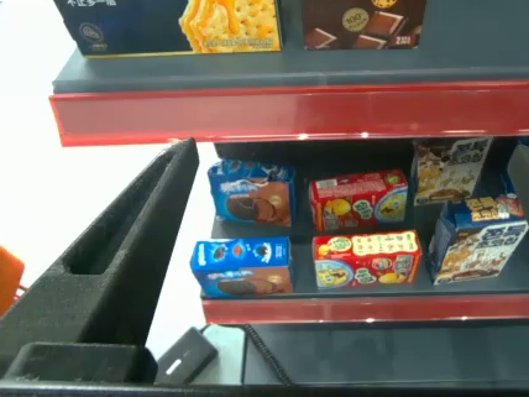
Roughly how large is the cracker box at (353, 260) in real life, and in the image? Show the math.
True size ≈ 13.8 cm
Endpoints: (315, 263), (420, 256)
Apparent size = √((420 - 315)² + (263 - 256)²) = 105 px
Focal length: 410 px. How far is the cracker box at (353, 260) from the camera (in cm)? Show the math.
Depth = focal length · true size / apparent size = 410 · 13.8 / 105 = 53.9 cm
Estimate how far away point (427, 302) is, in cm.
57.8
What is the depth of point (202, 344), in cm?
95.6
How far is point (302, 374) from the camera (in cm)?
86.7
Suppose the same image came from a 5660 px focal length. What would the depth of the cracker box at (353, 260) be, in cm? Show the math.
Depth = focal length · true size / apparent size = 5660 · 13.8 / 105 = 743.9 cm
